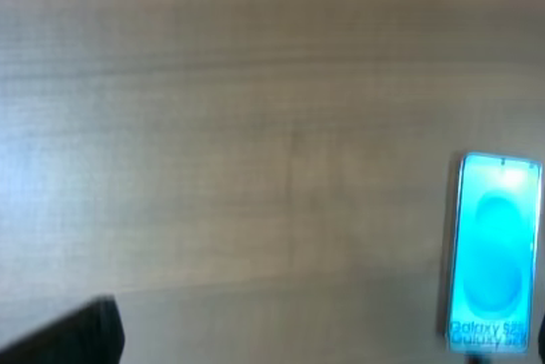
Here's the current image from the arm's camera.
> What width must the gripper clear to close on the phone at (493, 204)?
approx. 7.2 centimeters
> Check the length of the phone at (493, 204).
approx. 15.1 centimeters
